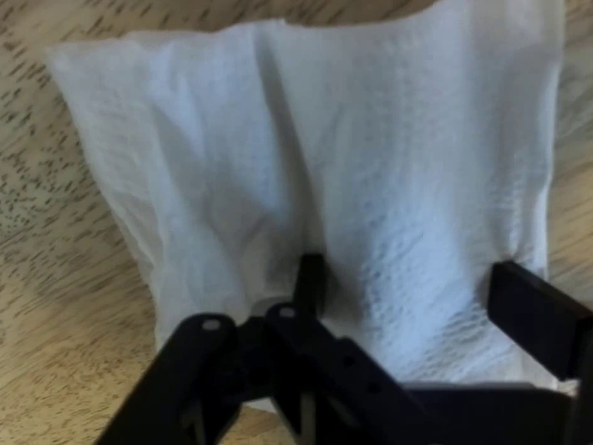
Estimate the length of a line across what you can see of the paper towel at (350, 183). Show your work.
Actual span ~ 14.1 cm
Endpoints: (96, 182), (547, 185)
Span in pixels = sqrt((547 - 96)**2 + (185 - 182)**2) = 451 px
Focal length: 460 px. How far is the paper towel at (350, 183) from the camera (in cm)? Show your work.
Depth = focal length * actual span / span in pixels = 460 * 14.1 / 451 = 14.4 cm
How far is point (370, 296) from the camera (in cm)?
15.3
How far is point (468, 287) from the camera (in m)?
0.16
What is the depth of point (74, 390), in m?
0.21
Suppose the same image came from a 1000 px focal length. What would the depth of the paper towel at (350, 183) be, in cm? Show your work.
Depth = focal length * actual span / span in pixels = 1000 * 14.1 / 451 = 31.3 cm
